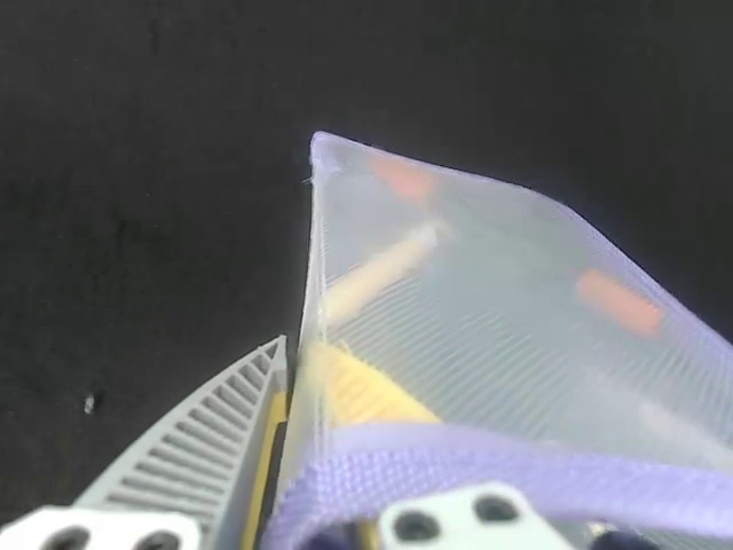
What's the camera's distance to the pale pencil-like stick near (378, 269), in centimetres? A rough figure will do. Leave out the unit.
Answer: 22
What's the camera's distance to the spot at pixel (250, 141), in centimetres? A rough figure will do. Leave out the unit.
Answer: 27
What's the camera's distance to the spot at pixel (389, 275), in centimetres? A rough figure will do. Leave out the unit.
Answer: 22
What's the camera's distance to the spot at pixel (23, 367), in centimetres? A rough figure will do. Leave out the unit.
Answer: 26
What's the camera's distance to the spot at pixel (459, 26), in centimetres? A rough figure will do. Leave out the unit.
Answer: 29
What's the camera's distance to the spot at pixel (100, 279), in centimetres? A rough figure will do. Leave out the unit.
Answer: 27
